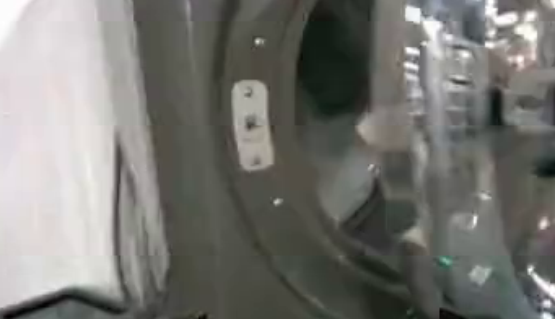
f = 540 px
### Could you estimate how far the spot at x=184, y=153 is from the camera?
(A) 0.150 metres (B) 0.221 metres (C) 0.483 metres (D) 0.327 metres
(C) 0.483 metres

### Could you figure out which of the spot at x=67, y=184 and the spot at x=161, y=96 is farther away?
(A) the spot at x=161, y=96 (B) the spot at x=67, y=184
(B) the spot at x=67, y=184

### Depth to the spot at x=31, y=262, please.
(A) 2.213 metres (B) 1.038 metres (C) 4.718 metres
(B) 1.038 metres

